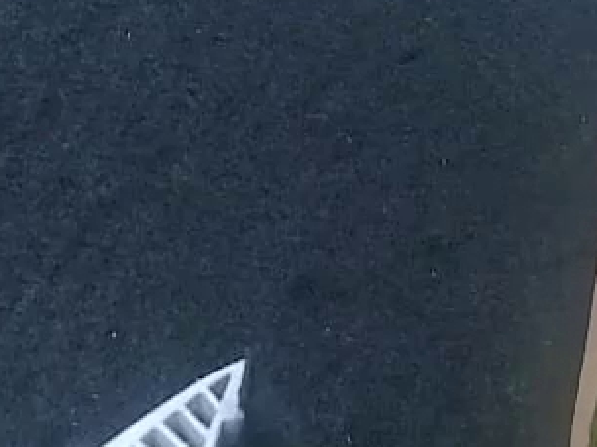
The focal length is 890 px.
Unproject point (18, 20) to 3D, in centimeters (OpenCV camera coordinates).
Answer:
(-6.9, -5.0, 23.1)

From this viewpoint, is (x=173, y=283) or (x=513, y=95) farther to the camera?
(x=513, y=95)

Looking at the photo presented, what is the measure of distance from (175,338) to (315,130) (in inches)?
2.72

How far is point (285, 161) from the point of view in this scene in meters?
0.223

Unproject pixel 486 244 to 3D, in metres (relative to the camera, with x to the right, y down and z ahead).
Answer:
(0.047, 0.005, 0.221)

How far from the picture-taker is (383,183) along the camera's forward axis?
225 mm

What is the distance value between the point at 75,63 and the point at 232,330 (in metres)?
0.081

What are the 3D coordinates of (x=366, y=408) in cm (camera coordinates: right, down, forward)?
(1.5, 4.0, 19.1)

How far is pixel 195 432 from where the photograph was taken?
123 mm

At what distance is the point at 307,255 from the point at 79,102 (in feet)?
0.218

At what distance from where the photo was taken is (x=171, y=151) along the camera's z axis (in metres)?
0.218

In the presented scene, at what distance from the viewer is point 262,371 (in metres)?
0.191

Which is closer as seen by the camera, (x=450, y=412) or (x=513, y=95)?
(x=450, y=412)

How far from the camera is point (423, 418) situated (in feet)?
0.629

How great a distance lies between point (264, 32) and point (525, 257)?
93mm

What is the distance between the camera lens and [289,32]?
24.8cm

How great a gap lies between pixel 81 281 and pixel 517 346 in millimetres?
100

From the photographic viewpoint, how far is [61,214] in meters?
0.203

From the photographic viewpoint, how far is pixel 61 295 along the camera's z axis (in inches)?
7.57

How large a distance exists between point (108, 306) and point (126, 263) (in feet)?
0.037

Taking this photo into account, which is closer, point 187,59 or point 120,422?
point 120,422
